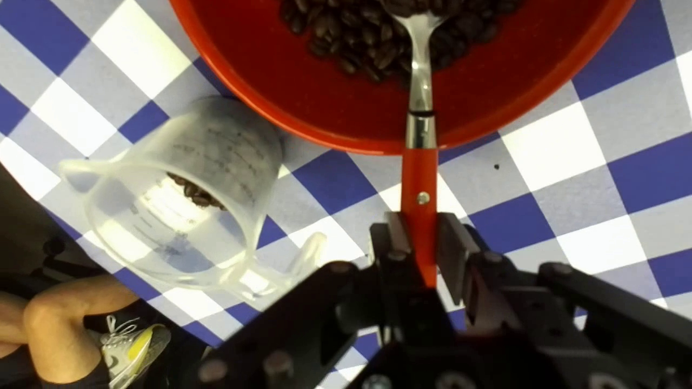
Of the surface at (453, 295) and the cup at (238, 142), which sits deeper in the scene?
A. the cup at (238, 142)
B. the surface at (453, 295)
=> A
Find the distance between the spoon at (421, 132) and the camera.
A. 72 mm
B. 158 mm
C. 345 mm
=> B
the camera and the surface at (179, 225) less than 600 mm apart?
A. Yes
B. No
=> A
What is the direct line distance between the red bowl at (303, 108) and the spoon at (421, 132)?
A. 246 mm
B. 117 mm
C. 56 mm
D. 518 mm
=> C
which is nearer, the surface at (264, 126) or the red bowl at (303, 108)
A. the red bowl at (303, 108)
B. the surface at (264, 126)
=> A
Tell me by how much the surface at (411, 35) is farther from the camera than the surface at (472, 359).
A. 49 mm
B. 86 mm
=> B
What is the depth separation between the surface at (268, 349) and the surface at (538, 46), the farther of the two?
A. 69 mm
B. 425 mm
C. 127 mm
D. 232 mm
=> A
